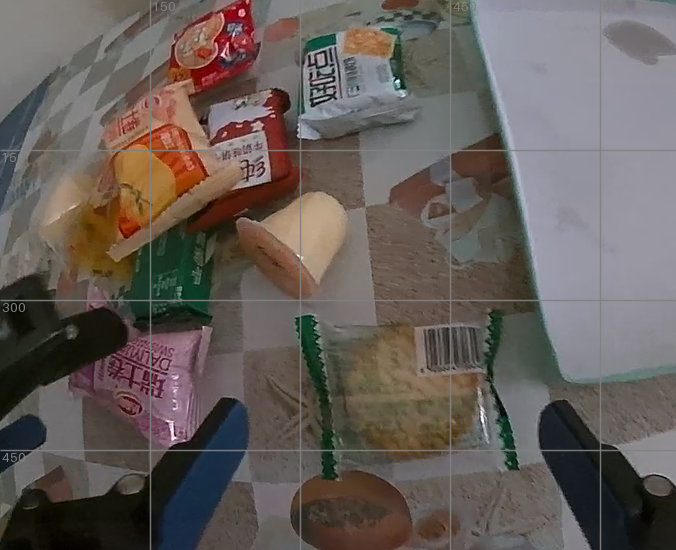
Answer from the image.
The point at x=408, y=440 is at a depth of 0.13 m.
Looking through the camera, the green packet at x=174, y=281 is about 0.18 m away.
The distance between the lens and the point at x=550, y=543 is 0.11 m.
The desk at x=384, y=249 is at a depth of 0.18 m.
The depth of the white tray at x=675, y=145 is 0.14 m.
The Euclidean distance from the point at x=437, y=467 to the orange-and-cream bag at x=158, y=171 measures 0.17 m.
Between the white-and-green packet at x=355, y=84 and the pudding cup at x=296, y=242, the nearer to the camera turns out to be the pudding cup.
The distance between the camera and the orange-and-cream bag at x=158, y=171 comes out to 0.15 m.
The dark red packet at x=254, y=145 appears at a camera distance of 0.19 m.
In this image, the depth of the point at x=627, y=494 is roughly 0.05 m.
